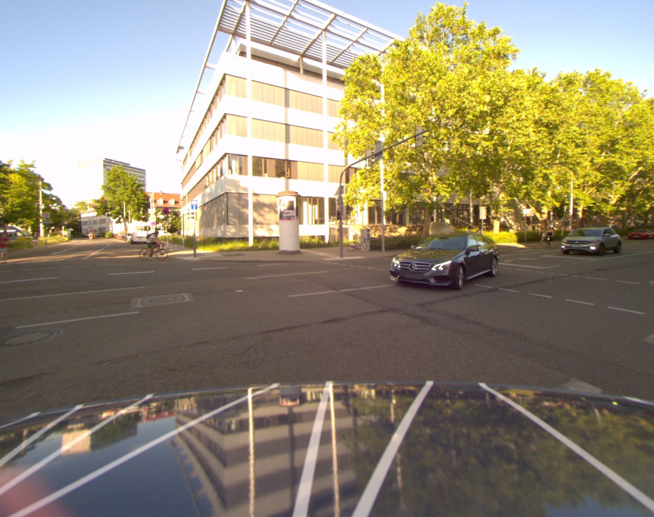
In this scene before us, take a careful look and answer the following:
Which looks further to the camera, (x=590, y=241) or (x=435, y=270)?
(x=590, y=241)

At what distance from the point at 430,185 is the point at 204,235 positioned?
2996 cm

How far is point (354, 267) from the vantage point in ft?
46.1

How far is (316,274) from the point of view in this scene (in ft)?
38.0

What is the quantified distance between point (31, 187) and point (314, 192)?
34.3 metres

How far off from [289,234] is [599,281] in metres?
15.0

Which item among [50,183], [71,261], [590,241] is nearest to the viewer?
[590,241]

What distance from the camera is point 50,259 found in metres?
19.4

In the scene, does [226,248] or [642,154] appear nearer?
[226,248]

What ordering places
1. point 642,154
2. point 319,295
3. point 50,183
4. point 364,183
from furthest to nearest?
point 50,183
point 642,154
point 364,183
point 319,295

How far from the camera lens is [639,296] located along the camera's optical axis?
7.67 meters

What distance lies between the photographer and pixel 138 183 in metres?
76.6

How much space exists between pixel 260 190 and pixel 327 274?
66.4 feet

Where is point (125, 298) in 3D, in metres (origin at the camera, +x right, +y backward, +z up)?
(-5.23, -7.88, -1.00)

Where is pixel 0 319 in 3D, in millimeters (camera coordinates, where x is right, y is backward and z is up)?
(-6476, -6095, -1185)

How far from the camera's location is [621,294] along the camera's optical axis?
7994 mm

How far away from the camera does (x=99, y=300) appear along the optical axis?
25.0ft

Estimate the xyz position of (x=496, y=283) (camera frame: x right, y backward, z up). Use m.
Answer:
(5.32, -9.43, -0.76)

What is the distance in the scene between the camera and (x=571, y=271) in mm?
11946

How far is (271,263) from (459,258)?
10.5 m

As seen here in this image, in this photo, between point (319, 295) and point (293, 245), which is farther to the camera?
point (293, 245)

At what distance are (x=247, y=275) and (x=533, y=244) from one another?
103ft

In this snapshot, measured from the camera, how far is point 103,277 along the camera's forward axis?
1161 centimetres
